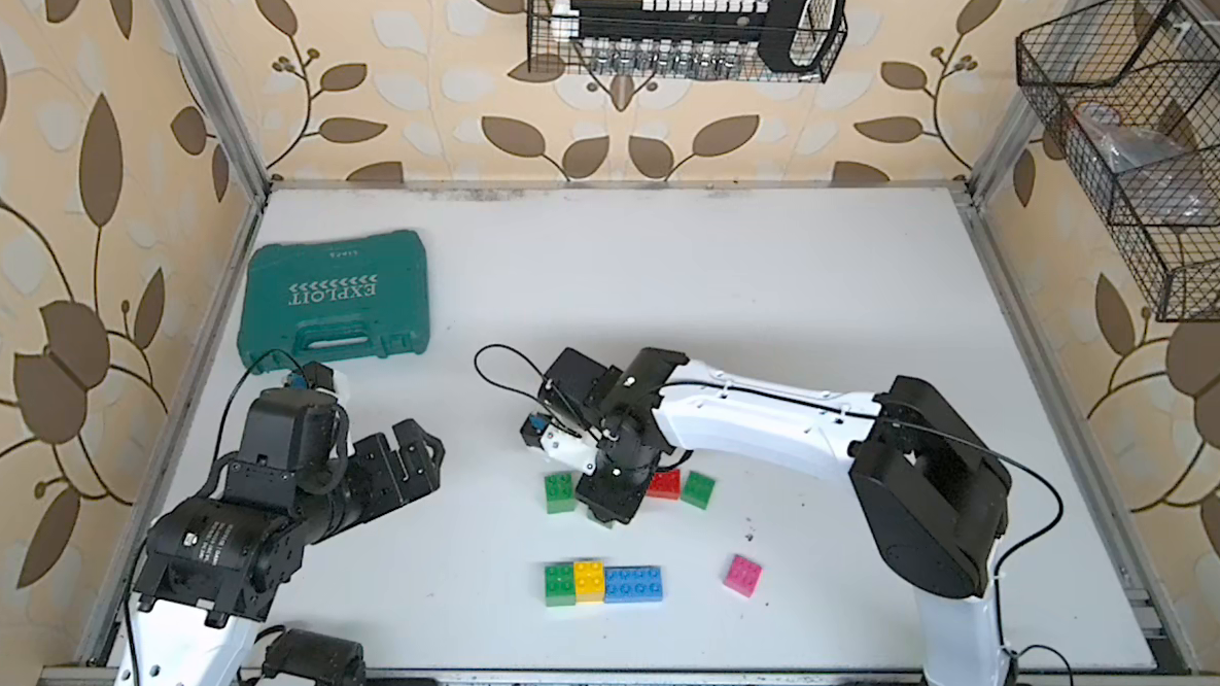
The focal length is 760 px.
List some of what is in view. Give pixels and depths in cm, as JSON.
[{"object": "green lego brick front row", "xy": [559, 580], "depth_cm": 81.4}, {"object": "yellow lego brick", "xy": [590, 575], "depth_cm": 81.6}, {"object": "blue lego brick", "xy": [620, 583], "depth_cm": 83.0}, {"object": "green plastic tool case", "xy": [368, 297], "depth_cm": 103.2}, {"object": "pink lego brick", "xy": [742, 576], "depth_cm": 83.0}]
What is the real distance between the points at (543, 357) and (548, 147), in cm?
55.4
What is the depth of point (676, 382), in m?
0.63
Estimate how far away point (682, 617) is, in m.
0.83
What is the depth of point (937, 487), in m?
0.52
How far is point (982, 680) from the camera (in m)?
0.61
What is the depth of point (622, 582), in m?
0.83
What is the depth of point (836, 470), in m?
0.52
